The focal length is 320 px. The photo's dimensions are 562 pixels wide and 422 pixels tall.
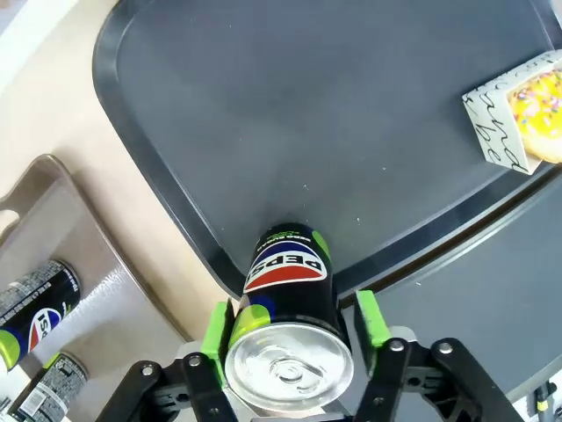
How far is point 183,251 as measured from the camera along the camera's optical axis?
0.231m

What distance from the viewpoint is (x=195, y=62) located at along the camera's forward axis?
0.186 m

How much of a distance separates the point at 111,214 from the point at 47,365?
0.204 metres

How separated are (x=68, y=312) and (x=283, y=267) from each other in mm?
210

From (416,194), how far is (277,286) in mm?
127

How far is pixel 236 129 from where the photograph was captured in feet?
0.653

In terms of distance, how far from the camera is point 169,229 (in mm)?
226

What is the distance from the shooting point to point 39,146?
0.691ft

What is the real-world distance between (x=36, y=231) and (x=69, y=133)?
0.338 feet

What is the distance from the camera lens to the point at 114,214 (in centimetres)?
22.5

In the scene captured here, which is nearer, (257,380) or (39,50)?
(257,380)

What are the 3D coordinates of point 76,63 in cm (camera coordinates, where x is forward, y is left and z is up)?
(19.0, 15.8, 11.7)

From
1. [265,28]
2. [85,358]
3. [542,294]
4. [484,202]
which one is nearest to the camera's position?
[265,28]

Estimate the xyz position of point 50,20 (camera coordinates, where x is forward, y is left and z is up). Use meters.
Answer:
(0.178, 0.193, 0.163)

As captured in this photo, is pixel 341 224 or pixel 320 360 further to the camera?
pixel 341 224

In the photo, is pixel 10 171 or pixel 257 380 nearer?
pixel 257 380

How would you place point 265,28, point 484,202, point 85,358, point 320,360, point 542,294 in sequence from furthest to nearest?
point 85,358, point 542,294, point 484,202, point 265,28, point 320,360

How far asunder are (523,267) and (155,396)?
284 millimetres

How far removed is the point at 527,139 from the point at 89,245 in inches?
12.63

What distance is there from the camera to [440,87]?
0.181 m

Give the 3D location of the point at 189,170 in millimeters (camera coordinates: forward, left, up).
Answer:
(209, 62, 30)

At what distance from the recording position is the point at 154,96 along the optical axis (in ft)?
0.636

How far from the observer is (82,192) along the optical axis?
21.6 cm
